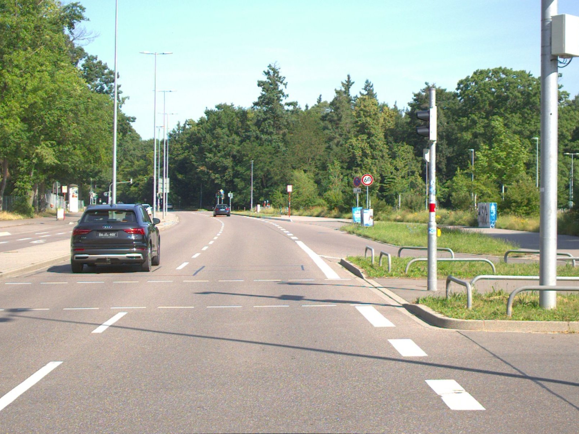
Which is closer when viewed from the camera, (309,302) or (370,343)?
(370,343)

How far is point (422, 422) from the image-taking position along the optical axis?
8473mm

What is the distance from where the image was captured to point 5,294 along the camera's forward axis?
70.5 feet

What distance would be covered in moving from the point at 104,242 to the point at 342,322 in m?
12.3

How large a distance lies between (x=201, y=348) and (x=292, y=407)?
3.69 metres

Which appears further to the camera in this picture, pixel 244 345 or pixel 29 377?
pixel 244 345

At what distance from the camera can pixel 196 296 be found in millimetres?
20476

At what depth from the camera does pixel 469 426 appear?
8.46m

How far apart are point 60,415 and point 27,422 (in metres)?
0.37

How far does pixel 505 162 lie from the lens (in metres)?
72.5

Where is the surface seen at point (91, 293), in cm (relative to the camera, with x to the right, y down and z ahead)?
(-342, 131, 2140)

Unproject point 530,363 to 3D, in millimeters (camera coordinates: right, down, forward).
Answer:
(2232, 1346, 11518)

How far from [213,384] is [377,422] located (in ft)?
6.72

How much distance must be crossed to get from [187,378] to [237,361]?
1.18m

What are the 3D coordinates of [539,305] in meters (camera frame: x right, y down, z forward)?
(3.31, 1.16, 16.45)

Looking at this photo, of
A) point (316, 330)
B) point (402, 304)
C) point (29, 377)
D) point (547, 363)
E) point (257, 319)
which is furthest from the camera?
point (402, 304)

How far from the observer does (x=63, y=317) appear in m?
16.8

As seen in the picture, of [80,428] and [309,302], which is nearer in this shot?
[80,428]

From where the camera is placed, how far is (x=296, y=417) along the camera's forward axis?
345 inches

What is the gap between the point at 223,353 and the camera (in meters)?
12.3

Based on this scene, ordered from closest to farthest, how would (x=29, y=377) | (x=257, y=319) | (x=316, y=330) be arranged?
(x=29, y=377) < (x=316, y=330) < (x=257, y=319)

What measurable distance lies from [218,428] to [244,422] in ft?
0.88

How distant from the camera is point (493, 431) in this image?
8221 mm
